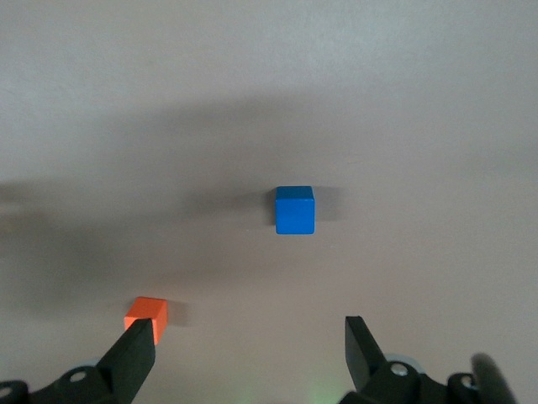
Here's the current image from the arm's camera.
Compared to 81 mm, is the blue block wider? (yes/no) No
